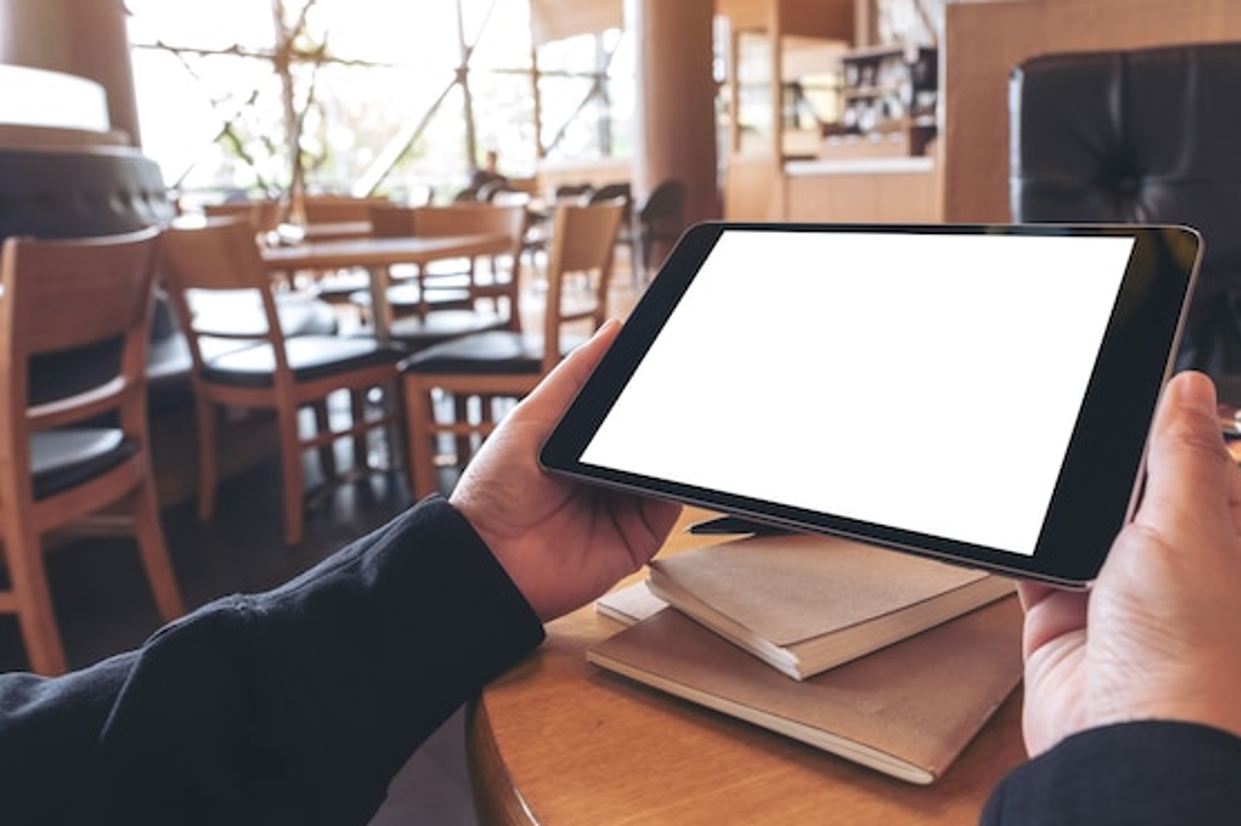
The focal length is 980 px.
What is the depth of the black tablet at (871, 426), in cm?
51.1
